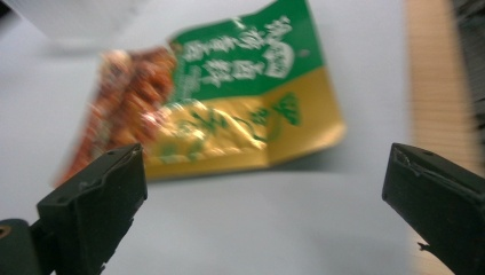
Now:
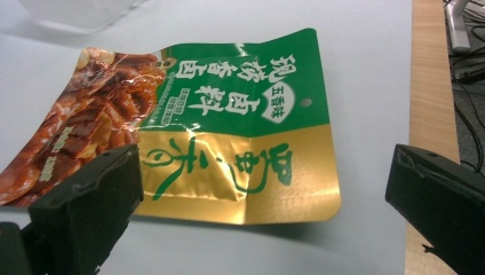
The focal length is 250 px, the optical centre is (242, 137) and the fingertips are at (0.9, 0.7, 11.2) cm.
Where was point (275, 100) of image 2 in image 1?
[275, 58]
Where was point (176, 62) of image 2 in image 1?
[183, 46]
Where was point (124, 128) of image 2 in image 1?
[151, 111]
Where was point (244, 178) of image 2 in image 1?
[260, 129]
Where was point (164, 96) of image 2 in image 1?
[179, 78]
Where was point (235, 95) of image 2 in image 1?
[239, 63]
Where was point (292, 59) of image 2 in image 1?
[286, 19]
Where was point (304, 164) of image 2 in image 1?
[309, 105]
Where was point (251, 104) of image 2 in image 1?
[255, 67]
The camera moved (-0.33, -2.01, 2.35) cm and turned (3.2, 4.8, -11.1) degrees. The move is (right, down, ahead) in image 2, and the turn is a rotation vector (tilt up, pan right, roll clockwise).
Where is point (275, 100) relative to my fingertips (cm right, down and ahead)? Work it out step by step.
Match in image 1: (275, 58)
Lens distortion: small
Corrected for the turn = (275, 58) rotated by (-3.2, -4.8, 11.1) degrees = (267, 79)
Disparity in y = 79 - 100 = -21 px
Pixels from centre = 79 - 137 = -58 px
Depth = (focal length · move down - pixels from centre · move ahead) / disparity = (250 · (-2.01) - (-58) · 2.35) / (-21) = (-502.5 - (-136.3)) / (-21) = -366.2 / (-21) = 17.4 cm
Right of the camera = (x - centre x) · depth / focal length = (275 - 242) · 17.4 / 250 = 2.3 cm
Down from the camera = (y - centre y) · depth / focal length = (100 - 137) · 17.4 / 250 = -2.6 cm
Offset = (right, down, depth) - fingertips = (2.3, -2.6, 17.4) - (0.9, 0.7, 11.2) = (1.4, -3.3, 6.2) cm
Between the fingers? no
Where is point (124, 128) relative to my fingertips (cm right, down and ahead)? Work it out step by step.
Match in image 1: (151, 111)
Lens distortion: small
Corrected for the turn = (151, 111) rotated by (-3.2, -4.8, 11.1) degrees = (133, 105)
Disparity in y = 105 - 128 = -23 px
Pixels from centre = 105 - 137 = -32 px
Depth = (focal length · move down - pixels from centre · move ahead) / disparity = (250 · (-2.01) - (-32) · 2.35) / (-23) = (-502.5 - (-75.2)) / (-23) = -427.3 / (-23) = 18.6 cm
Right of the camera = (x - centre x) · depth / focal length = (124 - 242) · 18.6 / 250 = -8.8 cm
Down from the camera = (y - centre y) · depth / focal length = (128 - 137) · 18.6 / 250 = -0.7 cm
Offset = (right, down, depth) - fingertips = (-8.8, -0.7, 18.6) - (0.9, 0.7, 11.2) = (-9.7, -1.4, 7.4) cm
Between the fingers? no
